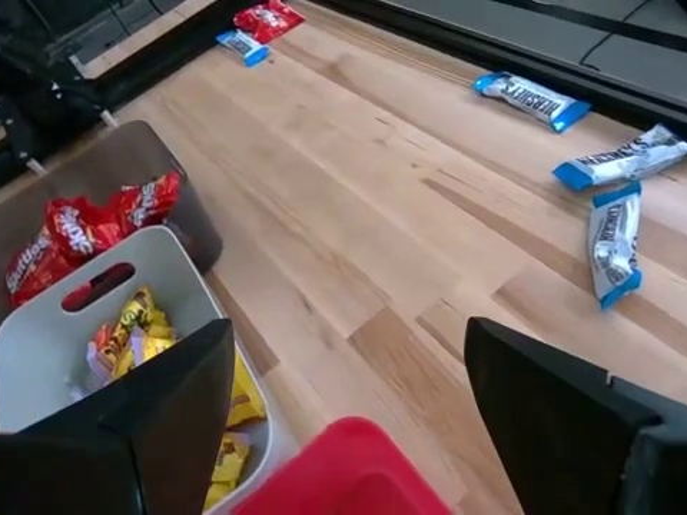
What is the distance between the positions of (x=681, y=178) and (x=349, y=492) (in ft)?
1.002

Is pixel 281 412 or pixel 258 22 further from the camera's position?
pixel 258 22

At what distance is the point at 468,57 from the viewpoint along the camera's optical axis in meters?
0.461

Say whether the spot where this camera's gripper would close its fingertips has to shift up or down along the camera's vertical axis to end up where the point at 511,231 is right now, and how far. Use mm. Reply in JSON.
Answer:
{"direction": "up", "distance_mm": 37}

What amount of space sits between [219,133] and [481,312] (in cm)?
34.0

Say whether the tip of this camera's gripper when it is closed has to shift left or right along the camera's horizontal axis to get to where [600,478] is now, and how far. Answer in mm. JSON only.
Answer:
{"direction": "right", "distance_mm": 32}

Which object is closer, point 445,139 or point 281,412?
point 281,412

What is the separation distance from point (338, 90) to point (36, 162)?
38.6 centimetres

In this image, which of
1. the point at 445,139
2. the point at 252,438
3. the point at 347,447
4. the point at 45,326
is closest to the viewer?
the point at 347,447

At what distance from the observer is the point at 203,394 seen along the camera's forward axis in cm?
8.2

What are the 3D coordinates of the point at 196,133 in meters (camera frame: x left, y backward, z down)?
(0.166, -0.511, -0.139)

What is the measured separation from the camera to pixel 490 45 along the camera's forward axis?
449mm

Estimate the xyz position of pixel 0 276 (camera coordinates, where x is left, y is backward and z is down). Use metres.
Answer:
(0.301, -0.383, 0.017)

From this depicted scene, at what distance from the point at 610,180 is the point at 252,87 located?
383 mm

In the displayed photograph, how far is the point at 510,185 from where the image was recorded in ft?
1.195

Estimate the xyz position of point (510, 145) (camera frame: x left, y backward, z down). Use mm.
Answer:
(-136, -388, -92)

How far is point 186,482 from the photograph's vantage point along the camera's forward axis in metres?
0.075

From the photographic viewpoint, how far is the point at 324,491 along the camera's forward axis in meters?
0.211

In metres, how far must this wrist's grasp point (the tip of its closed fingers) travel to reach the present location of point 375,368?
0.203

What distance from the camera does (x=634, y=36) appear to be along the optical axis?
171.3 cm

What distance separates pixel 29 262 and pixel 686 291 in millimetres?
470

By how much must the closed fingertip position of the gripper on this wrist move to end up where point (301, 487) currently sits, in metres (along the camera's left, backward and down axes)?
(0.023, -0.101, 0.087)

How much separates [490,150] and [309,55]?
0.885 feet

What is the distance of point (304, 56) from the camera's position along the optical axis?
548mm

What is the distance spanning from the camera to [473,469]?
0.847 ft

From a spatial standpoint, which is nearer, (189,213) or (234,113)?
(189,213)

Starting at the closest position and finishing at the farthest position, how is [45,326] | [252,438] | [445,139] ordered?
[252,438]
[45,326]
[445,139]
